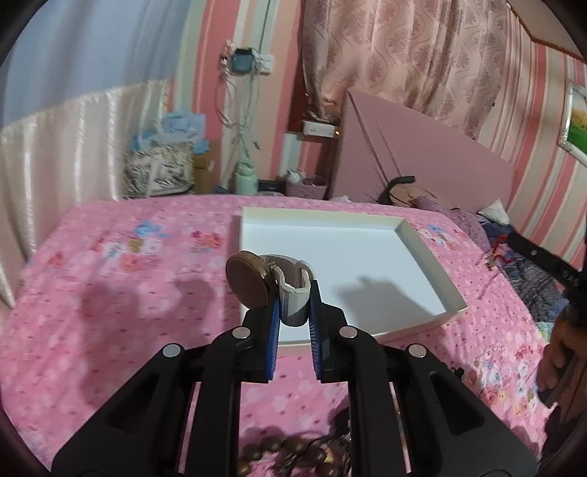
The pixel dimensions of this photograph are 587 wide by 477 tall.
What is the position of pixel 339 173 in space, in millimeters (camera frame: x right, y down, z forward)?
(213, -279, 1004)

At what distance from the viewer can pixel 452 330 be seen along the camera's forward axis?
26.1 centimetres

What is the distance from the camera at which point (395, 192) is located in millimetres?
1048

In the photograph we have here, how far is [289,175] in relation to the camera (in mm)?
1056

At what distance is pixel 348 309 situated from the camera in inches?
11.02

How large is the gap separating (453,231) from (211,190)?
37.48 inches

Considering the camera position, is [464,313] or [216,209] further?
[216,209]

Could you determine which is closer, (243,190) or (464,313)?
(464,313)

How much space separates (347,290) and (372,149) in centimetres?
88.0

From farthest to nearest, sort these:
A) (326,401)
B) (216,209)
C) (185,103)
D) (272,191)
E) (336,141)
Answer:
1. (272,191)
2. (336,141)
3. (185,103)
4. (216,209)
5. (326,401)

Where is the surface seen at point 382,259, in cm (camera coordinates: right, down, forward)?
(15.7, 4.4, 37.2)

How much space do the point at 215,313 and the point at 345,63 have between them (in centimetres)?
107.1

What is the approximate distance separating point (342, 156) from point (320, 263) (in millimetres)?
761

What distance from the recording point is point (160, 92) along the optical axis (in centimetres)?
71.7

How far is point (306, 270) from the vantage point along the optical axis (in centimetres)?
11.6

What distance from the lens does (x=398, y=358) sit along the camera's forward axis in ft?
0.205

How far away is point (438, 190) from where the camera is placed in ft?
3.904

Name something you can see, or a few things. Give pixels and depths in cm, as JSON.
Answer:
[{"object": "wristwatch", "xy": [264, 283], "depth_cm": 12.3}, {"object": "pink floral bedspread", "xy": [110, 294], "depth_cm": 21.4}, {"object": "shallow white tray", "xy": [430, 259], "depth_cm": 35.5}]
